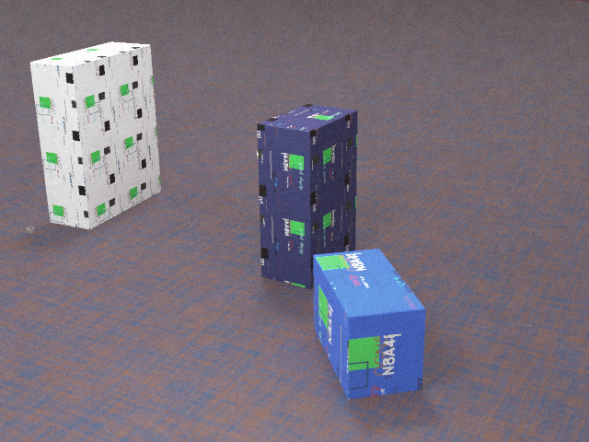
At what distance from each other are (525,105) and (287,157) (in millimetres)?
934

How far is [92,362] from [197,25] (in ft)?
6.964

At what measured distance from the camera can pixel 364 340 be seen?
67.4cm

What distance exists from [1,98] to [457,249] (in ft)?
3.787

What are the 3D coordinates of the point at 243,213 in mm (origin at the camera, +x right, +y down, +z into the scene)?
(-67, -10, 1103)

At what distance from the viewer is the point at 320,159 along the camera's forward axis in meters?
0.852

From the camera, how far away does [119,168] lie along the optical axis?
1.090 meters

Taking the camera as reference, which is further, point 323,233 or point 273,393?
point 323,233

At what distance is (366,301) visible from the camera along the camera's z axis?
68.8 cm

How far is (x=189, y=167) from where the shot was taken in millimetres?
1294

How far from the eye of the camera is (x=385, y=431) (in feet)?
2.134

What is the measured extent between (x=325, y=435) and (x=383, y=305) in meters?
0.114

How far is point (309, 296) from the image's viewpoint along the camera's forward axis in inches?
34.25

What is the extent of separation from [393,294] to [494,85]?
1227 millimetres

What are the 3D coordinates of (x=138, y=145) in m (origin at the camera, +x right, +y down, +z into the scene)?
(-0.209, -0.102, 1.121)

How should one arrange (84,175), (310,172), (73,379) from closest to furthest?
(73,379), (310,172), (84,175)

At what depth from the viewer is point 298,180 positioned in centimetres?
84.9

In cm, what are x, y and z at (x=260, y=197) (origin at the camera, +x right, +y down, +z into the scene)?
(-3.5, -2.5, 88.2)

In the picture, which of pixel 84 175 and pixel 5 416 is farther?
pixel 84 175

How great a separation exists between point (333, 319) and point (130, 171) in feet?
1.613

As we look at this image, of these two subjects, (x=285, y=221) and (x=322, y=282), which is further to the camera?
(x=285, y=221)

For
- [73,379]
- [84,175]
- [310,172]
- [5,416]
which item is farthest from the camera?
[84,175]

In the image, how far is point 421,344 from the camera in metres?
0.687
